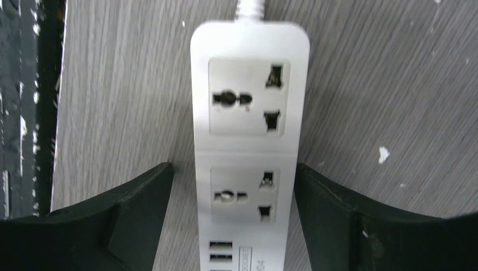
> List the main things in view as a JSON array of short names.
["white power strip", "white cable", "grey wood-grain surface", "black gripper fingers"]
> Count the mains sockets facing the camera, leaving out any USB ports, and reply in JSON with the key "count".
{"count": 2}
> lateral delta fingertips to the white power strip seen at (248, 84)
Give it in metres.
right by 0.008 meters
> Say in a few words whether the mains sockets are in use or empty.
empty, nothing plugged in
